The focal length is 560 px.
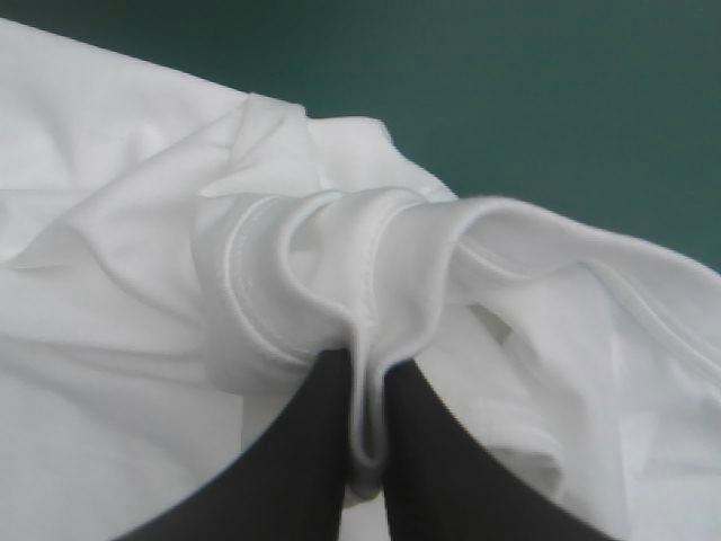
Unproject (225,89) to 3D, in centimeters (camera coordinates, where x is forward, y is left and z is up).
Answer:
(19.1, 4.6, 5.3)

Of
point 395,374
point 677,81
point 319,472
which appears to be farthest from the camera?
point 677,81

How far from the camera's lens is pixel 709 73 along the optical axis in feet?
0.586

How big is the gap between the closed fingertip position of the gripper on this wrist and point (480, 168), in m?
0.093

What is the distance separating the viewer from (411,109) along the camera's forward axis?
0.613 feet

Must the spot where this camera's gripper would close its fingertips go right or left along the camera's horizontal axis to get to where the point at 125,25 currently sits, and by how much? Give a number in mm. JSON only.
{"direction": "left", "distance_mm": 82}

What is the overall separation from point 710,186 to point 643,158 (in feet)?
0.073

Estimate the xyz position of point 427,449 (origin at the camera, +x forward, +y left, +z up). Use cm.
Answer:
(8.1, -1.0, -3.0)

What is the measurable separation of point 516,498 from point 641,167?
14.4cm

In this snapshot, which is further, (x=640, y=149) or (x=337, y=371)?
(x=640, y=149)

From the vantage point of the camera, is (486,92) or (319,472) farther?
(486,92)

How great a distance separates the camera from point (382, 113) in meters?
0.188

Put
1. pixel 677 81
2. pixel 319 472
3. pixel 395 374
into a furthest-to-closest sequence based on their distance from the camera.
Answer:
pixel 677 81
pixel 395 374
pixel 319 472

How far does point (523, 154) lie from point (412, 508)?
0.453ft

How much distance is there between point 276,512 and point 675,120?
0.175 meters

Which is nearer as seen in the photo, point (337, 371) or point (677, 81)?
point (337, 371)

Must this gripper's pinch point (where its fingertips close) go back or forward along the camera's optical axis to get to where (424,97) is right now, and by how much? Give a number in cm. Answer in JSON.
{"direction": "forward", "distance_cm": 6.4}

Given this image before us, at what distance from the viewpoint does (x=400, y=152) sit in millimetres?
187

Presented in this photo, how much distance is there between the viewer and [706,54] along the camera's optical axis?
0.179 meters

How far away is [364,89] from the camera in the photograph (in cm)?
18.8

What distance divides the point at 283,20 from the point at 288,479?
0.159 m

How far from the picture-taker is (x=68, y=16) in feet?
0.640

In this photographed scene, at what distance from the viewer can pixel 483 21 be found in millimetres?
184

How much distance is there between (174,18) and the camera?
19.2cm

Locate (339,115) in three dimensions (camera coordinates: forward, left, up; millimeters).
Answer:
(189, 7, 44)

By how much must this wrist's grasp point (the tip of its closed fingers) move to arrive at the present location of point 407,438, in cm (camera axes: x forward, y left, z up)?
(-3.7, -0.6, 0.3)

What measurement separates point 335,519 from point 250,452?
0.076ft
